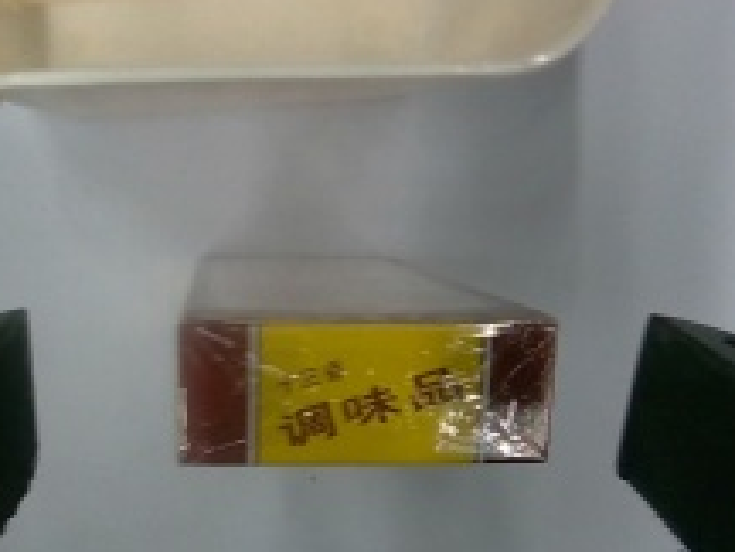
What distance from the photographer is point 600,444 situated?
25.9 cm

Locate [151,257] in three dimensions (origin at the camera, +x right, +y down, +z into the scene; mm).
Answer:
(-67, -6, 224)

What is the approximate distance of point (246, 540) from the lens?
9.36 inches

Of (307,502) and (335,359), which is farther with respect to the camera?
(307,502)

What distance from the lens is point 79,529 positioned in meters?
0.226

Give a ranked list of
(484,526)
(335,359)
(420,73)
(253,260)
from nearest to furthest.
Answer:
(335,359), (420,73), (253,260), (484,526)

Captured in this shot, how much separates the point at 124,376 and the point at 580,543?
164 millimetres

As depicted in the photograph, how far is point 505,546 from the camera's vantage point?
0.256 meters

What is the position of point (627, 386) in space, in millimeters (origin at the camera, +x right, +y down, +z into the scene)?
(85, 37, 259)

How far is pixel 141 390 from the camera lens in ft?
0.744

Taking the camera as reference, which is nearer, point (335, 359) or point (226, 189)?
point (335, 359)

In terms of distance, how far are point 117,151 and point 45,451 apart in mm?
98

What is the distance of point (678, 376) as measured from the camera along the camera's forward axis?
94 mm

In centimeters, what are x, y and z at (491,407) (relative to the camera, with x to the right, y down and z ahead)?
(1.9, 2.1, 12.0)

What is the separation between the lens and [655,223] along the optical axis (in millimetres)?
255

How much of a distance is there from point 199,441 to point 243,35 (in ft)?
0.482

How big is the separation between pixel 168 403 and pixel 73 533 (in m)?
0.054

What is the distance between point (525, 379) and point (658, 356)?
0.026 meters

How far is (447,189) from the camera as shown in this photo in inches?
9.48

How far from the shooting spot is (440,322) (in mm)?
118

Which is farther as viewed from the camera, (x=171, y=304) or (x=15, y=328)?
(x=171, y=304)

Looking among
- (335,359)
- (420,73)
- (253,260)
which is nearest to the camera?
(335,359)

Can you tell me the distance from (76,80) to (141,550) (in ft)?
0.538
